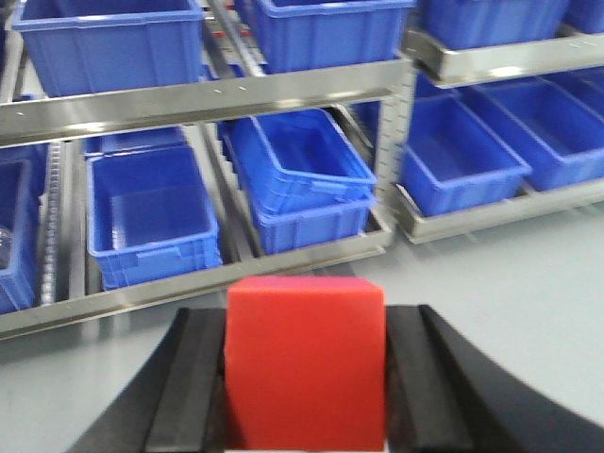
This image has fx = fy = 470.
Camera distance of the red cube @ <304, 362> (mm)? The depth is 99 mm.
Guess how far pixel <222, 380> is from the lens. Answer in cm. Somewhere near 9.7 cm.
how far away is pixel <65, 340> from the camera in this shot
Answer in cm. About 110.2 cm.
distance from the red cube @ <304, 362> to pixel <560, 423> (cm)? Somewhere around 4.8 cm.
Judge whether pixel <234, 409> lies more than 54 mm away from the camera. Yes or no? yes
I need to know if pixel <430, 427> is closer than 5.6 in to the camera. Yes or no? yes
